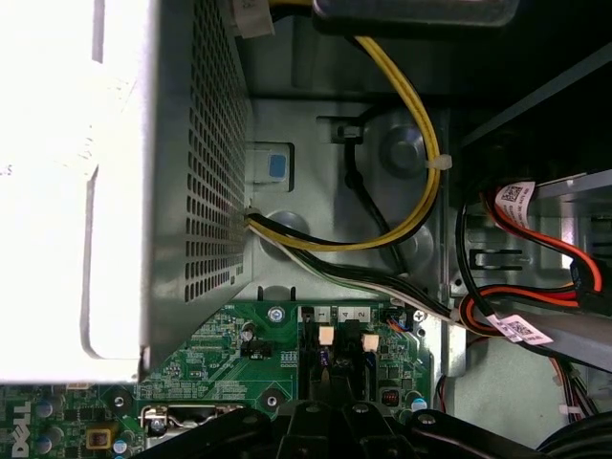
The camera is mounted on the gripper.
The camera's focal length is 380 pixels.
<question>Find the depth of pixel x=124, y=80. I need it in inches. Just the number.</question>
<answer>2.0</answer>
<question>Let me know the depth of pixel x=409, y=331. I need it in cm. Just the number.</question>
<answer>18.8</answer>
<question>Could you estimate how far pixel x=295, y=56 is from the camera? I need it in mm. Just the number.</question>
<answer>157</answer>
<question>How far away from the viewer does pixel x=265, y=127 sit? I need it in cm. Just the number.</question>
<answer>20.5</answer>
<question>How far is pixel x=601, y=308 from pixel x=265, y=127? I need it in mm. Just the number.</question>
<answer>166</answer>
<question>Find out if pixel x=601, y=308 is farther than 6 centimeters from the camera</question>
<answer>yes</answer>
